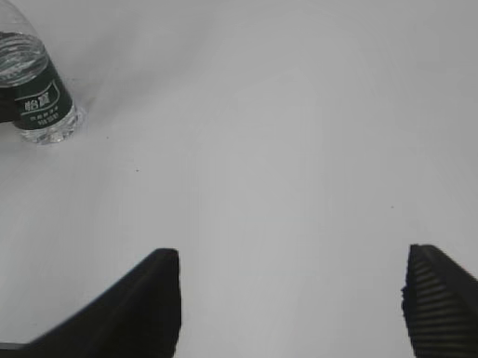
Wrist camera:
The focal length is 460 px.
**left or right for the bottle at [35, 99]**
left

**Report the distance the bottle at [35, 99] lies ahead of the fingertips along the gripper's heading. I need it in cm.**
~28.7 cm

